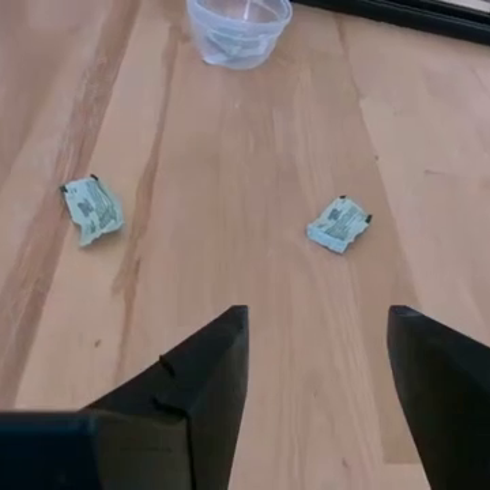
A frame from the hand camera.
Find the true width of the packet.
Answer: 1.3 inches
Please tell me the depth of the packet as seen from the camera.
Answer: 12.7 inches
